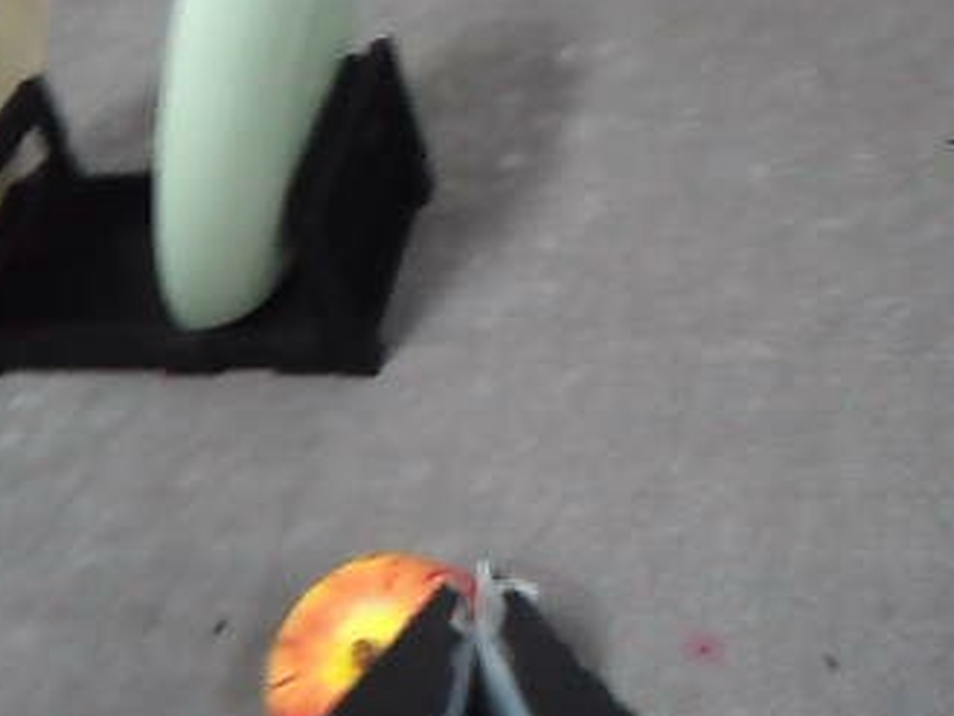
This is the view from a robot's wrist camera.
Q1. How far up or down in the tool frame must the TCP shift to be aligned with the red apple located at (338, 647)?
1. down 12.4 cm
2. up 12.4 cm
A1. 1.

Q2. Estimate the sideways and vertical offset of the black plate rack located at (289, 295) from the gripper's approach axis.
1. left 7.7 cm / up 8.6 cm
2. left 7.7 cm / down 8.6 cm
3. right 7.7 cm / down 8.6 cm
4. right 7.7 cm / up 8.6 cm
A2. 2.

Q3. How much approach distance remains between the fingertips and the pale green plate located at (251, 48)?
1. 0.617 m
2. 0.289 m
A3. 2.

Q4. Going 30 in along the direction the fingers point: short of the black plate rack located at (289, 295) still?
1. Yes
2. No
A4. 2.

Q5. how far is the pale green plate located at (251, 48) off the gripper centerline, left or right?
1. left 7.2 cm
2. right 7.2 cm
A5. 1.

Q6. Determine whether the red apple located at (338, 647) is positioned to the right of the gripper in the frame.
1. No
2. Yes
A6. 1.

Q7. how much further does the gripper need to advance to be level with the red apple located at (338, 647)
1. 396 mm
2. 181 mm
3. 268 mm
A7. 2.

